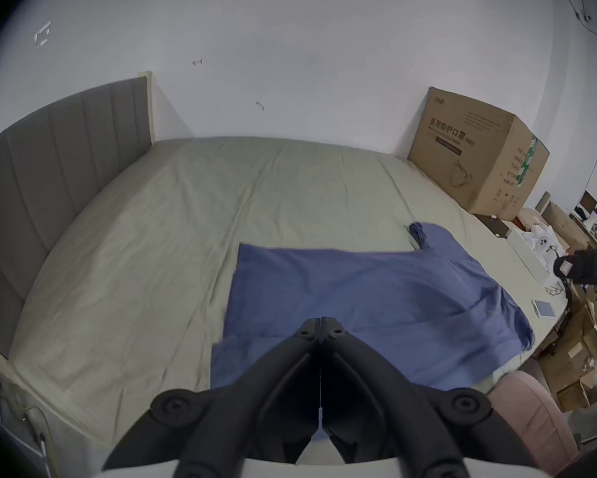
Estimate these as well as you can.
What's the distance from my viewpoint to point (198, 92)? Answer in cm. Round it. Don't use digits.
eighty centimetres
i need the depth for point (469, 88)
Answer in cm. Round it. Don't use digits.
eighty-one centimetres
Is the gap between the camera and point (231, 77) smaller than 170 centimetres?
yes
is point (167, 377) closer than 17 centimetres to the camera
no
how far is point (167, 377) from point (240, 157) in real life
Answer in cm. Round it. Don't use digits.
seventy-five centimetres
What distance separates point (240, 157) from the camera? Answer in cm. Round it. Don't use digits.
seventy-six centimetres
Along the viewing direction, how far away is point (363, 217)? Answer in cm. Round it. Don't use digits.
fifty-five centimetres
